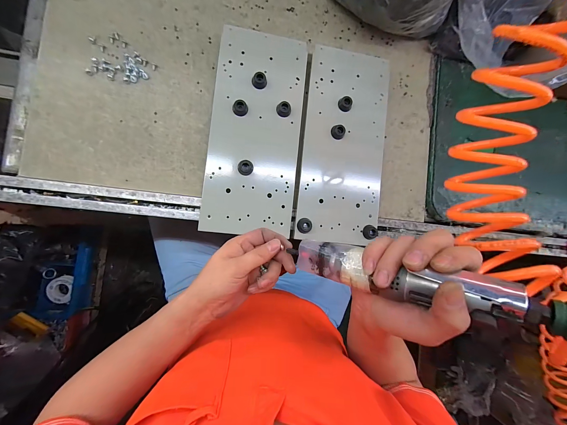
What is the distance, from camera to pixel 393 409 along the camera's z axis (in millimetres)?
257

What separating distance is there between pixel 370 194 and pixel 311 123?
0.16m

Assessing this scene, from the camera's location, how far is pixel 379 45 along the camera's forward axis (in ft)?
1.56

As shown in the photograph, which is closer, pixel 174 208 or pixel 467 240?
pixel 467 240

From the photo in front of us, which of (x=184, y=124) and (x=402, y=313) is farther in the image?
(x=184, y=124)

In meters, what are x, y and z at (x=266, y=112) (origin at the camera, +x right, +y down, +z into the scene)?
(-0.028, -0.170, 0.406)

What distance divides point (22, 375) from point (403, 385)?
993 mm

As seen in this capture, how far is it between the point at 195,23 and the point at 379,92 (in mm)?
351

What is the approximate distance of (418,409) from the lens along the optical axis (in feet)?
0.94

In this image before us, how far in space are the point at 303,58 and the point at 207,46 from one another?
172mm

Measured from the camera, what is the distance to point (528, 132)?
0.680 ft

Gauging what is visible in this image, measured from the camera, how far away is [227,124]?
1.292 ft

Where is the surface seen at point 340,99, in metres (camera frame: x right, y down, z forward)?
(0.101, -0.199, 0.419)

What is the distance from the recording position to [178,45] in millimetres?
415

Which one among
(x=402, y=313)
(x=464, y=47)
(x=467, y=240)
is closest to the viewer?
(x=402, y=313)

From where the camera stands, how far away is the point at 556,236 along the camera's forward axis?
517 millimetres

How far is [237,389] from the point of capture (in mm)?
241

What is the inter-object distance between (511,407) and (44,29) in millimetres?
1648

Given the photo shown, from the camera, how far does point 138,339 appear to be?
0.31 metres

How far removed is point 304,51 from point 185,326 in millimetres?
471

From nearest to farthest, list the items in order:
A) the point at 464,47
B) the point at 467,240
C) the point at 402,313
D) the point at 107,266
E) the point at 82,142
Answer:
the point at 402,313
the point at 467,240
the point at 82,142
the point at 464,47
the point at 107,266

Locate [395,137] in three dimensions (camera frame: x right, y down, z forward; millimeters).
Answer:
(219, -148, 469)

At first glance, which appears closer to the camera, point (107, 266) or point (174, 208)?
point (174, 208)
